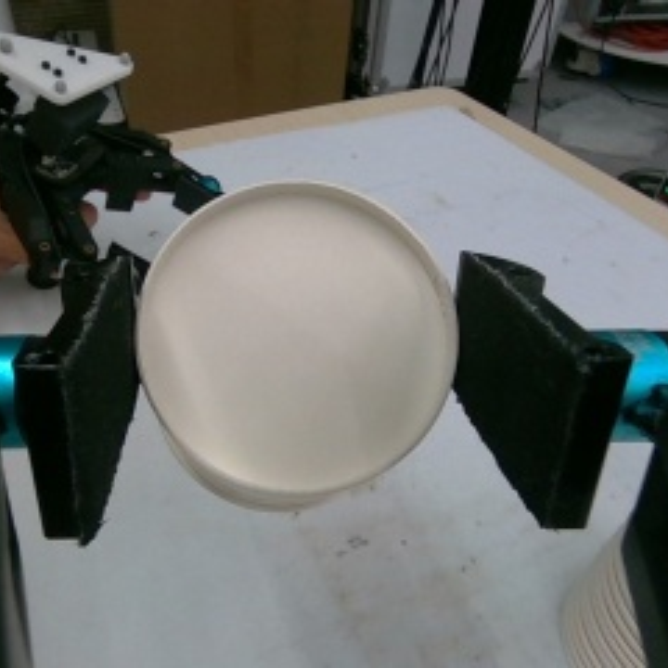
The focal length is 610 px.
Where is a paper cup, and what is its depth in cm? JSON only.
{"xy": [299, 315], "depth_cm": 10.5}
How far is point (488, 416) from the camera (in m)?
0.10
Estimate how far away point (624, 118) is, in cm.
227.6
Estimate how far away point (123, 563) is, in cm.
26.8
